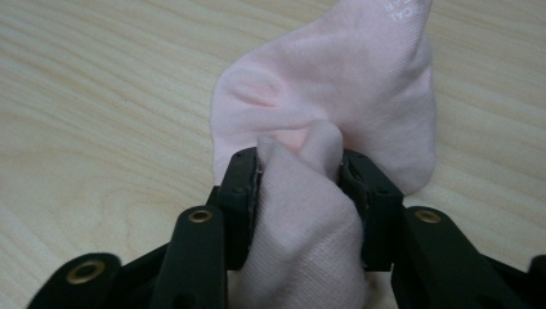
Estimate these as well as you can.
closer to viewer pixel (36, 61) vs pixel (349, 58) = pixel (349, 58)
range to pixel (13, 134) = 5.4 inches
Euclidean distance pixel (423, 113) to pixel (349, 58) = 1.2 inches
